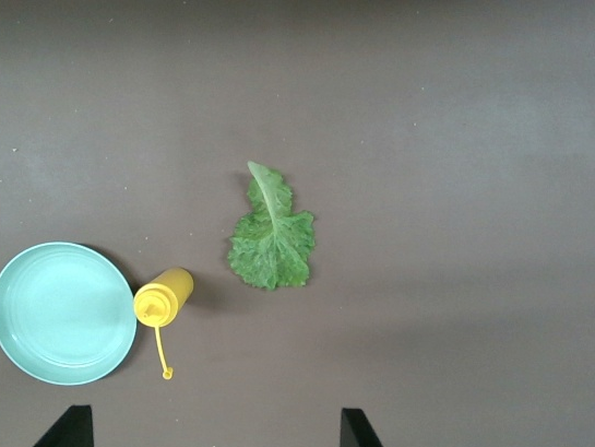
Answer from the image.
> depth of the lettuce leaf at 273,243
Use m.
About 0.558 m.
> Left or right: where is the yellow squeeze bottle at 159,300 relative to the jaws?
Left.
> what's the in-plane offset to the lettuce leaf at 273,243 from the tool tip's line
Use m.
0.048 m to the right, 0.041 m up.
> Along the approach direction, how far is the yellow squeeze bottle at 159,300 past the fingertips in m?
About 0.268 m.
